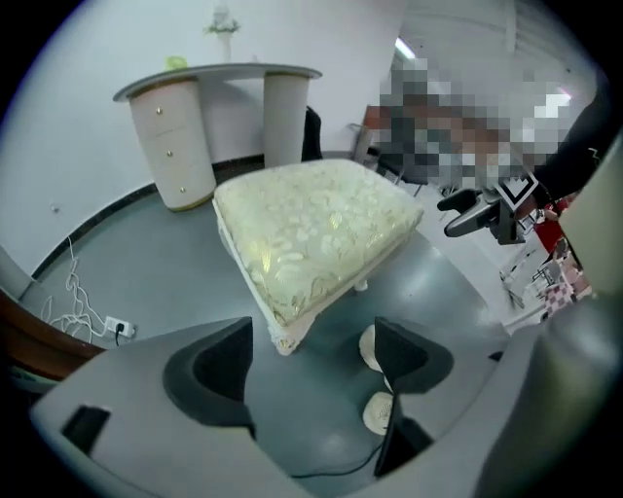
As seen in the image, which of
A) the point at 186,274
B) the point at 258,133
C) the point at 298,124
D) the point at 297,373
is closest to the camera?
the point at 297,373

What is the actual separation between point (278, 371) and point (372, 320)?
0.369 meters

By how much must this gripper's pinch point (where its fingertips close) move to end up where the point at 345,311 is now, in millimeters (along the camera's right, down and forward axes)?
(108, 187, 405)

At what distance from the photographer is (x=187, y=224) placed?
69.9 centimetres

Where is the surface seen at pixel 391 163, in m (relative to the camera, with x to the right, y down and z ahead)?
(0.908, -0.975, 1.463)

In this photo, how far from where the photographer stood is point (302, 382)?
349 mm

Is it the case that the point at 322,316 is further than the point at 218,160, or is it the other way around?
the point at 218,160

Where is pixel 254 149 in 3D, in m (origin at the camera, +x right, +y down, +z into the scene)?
(-0.566, -0.939, 1.197)

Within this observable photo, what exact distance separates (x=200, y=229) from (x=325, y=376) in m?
0.889

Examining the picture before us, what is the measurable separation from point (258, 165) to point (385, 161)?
1405mm

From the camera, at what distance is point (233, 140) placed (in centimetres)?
103.5

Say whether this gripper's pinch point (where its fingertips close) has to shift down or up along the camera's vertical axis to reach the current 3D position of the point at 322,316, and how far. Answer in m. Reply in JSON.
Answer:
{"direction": "down", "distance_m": 0.194}

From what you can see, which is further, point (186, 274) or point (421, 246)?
point (421, 246)

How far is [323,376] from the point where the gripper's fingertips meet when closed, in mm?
433

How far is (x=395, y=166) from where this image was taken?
142.8 cm

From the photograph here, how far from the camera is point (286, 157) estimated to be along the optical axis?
3.101 ft

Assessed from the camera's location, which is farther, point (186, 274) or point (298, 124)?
point (298, 124)

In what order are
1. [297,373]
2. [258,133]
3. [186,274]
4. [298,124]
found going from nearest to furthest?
[297,373], [186,274], [298,124], [258,133]

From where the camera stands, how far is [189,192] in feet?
2.441

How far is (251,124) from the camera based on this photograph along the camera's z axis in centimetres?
102.2

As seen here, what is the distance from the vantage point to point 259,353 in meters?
0.387

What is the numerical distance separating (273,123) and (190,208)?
2.584 feet

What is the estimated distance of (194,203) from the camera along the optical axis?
821 mm

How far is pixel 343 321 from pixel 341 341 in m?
0.072

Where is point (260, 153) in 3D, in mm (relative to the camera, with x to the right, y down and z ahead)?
(-526, -929, 1257)

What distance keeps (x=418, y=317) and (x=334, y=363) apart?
0.414 metres

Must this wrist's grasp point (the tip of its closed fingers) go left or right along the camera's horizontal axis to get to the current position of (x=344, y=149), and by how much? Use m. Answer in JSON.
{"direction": "right", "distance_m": 0.412}
